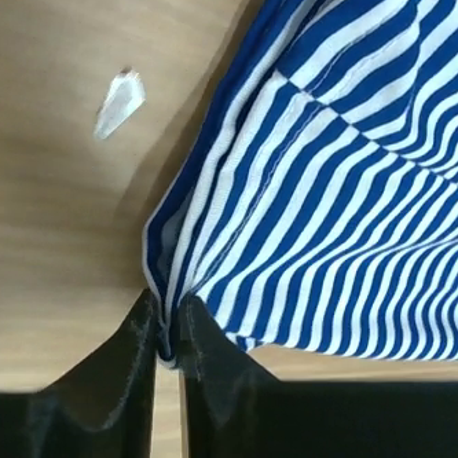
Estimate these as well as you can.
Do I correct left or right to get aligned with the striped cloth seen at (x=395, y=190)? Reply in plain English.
Right!
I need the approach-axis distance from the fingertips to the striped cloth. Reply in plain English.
About 4.3cm, forward only.
